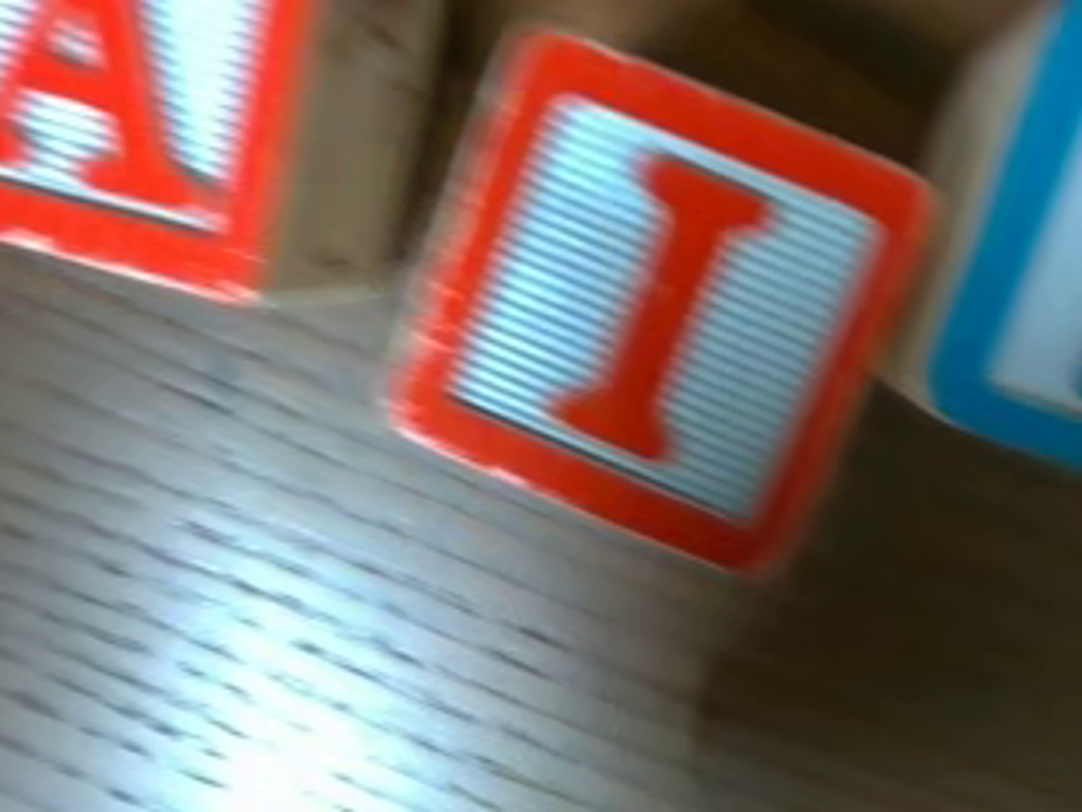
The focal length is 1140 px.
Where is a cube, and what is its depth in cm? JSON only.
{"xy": [670, 257], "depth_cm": 7.6}
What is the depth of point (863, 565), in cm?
11.0
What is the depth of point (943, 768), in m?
0.113
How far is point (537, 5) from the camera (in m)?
0.103
